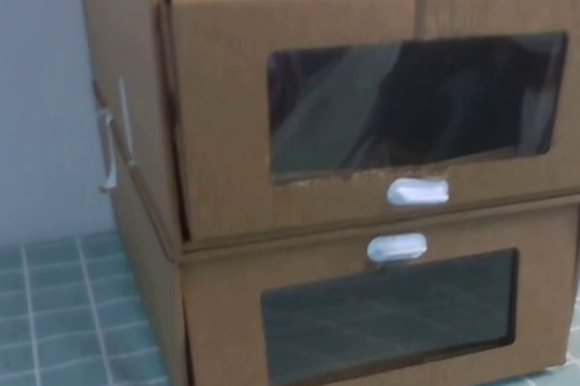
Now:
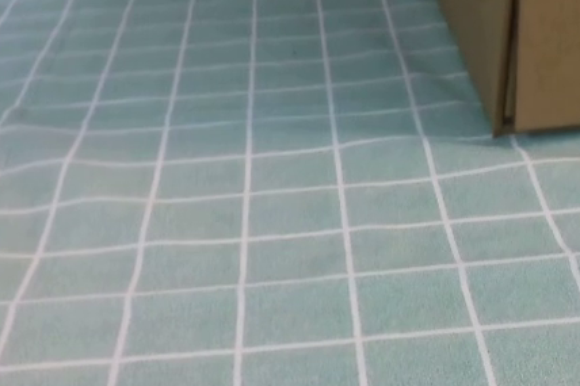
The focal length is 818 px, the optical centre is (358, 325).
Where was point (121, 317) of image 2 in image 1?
out of view
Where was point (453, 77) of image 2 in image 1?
[154, 383]
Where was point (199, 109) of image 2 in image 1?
out of view
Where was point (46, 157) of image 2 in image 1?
out of view
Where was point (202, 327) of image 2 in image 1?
out of view
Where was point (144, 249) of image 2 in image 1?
out of view
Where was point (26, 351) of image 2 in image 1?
out of view
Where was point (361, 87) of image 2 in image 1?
out of view
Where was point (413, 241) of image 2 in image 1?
out of view
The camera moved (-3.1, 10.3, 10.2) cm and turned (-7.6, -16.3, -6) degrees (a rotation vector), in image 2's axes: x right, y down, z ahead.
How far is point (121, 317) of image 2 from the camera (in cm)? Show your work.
Match in image 1: out of view, so can't triangulate
Estimated depth ≈ 33.7 cm
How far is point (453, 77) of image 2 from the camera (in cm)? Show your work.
Match in image 1: (154, 383)
Lens distortion: small
Without the rotation = (154, 383) rotated by (7.6, 16.3, 6) degrees = (392, 265)
Disparity in y = 265 - 77 = 188 px
Pixels from centre = 265 - 325 = -60 px
Depth = (focal length * move down - pixels from centre * move ahead) / disparity = (818 * 10.3 - (-60) * 10.2) / 188 = (8425.4 - (-612)) / 188 = 9037.4 / 188 = 48.1 cm
